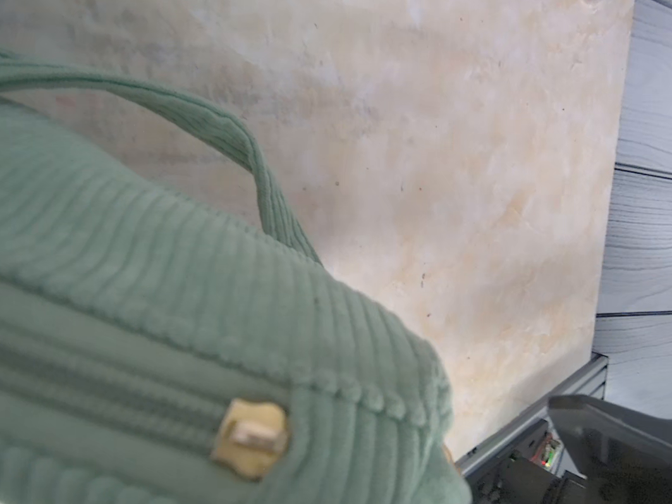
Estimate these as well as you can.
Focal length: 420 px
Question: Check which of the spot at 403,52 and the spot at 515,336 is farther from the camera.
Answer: spot at 515,336

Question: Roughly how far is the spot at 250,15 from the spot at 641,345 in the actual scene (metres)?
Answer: 0.677

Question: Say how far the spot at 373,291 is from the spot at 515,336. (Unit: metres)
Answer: 0.235

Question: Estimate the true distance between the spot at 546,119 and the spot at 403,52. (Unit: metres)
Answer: 0.215

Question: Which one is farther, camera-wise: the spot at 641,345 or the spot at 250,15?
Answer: spot at 641,345

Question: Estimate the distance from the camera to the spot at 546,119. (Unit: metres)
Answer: 0.432

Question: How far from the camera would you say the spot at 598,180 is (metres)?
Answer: 0.523

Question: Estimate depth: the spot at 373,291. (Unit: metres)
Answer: 0.328

